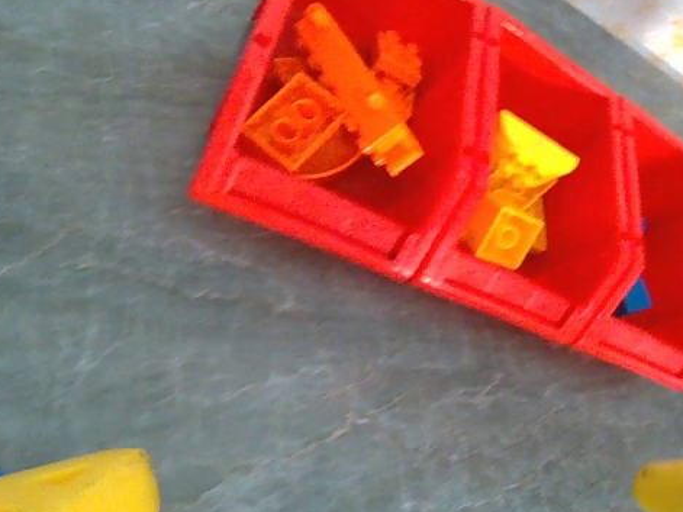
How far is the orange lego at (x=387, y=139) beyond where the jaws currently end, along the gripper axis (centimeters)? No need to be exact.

21cm.

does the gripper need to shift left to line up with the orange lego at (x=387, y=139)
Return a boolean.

True

